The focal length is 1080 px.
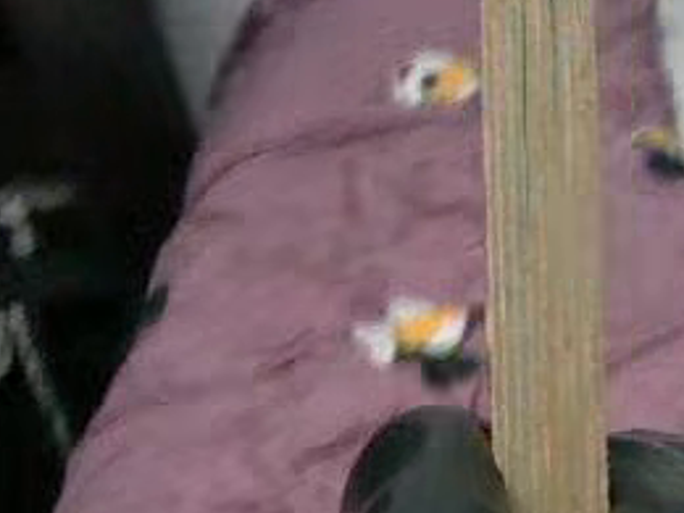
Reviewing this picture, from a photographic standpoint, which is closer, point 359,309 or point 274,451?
point 274,451

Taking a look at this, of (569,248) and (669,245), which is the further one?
(669,245)

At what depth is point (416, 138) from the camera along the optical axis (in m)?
1.032

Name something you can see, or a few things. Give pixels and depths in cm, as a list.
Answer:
- upright thin book [537, 172]: 8.2 cm

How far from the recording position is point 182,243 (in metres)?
1.004

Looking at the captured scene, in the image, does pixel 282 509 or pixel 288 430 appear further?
pixel 288 430

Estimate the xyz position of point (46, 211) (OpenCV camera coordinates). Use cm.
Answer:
(-31.6, -4.3, 122.3)

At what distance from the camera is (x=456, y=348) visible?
2.380ft

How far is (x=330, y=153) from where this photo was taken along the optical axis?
3.465 feet

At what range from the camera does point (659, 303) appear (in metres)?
0.706

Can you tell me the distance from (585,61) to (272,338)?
73.8 centimetres

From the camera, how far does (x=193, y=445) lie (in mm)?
724

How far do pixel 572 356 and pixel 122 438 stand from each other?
2.373 ft

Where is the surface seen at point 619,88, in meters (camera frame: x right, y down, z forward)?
(0.264, -0.159, 1.031)

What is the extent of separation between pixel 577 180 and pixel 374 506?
1.14 inches

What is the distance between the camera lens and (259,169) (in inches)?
42.09

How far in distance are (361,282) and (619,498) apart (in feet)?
2.521

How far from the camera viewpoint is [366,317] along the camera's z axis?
0.799m
